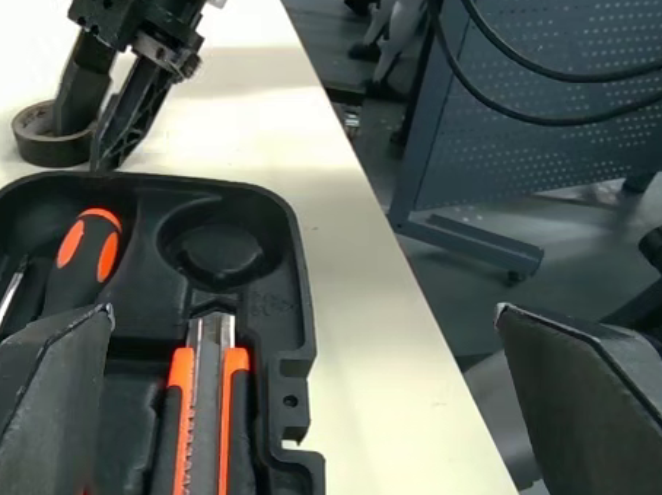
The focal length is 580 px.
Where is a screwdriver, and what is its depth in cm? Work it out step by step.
Pixel: (86, 259)
Opposite edges: (57, 256), (111, 276)
Size in the image = sqrt((111 - 57)^2 + (276 - 256)^2) = 58 px
True size ≈ 2.4 cm
Distance from the camera = focal length * true size / size in the image = 580 * 2.4 / 58 = 24.0 cm
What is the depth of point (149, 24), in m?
0.264
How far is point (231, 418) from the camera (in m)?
0.195
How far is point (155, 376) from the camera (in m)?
0.206
